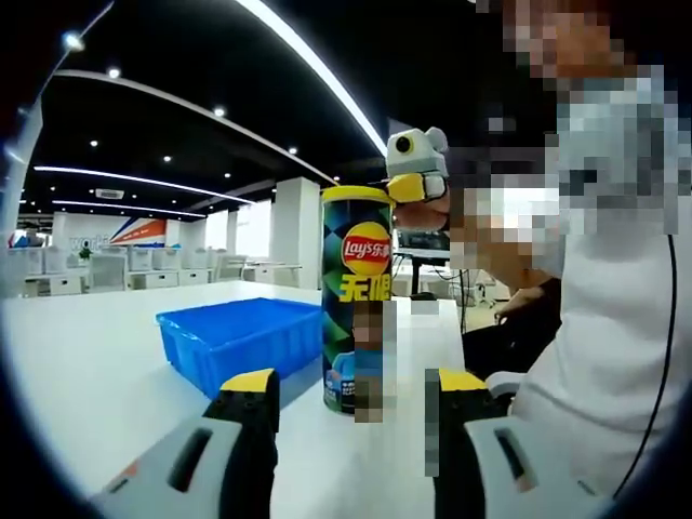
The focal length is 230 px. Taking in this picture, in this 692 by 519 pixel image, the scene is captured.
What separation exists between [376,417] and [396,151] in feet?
1.04

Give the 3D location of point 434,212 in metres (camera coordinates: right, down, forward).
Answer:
(0.115, -0.074, 0.306)

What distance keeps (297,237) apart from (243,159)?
1928mm

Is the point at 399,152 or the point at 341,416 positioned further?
the point at 399,152

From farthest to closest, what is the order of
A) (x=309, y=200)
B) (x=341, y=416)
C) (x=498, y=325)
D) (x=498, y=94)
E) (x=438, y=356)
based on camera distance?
1. (x=309, y=200)
2. (x=498, y=94)
3. (x=498, y=325)
4. (x=438, y=356)
5. (x=341, y=416)

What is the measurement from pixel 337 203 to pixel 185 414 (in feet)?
0.82

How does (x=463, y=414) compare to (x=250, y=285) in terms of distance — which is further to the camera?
(x=250, y=285)

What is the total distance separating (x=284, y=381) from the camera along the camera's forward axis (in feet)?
0.82

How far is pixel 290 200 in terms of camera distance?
178.59 inches

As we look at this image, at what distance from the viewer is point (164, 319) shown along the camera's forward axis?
0.670 feet

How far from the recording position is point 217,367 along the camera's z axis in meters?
0.16

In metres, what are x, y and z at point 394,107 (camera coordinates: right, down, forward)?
(0.512, -1.975, 2.358)

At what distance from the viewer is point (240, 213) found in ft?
18.30

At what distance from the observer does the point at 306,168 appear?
4323 mm

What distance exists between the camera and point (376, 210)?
183 millimetres

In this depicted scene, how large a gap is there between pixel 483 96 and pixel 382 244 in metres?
2.92

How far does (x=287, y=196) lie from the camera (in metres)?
4.58
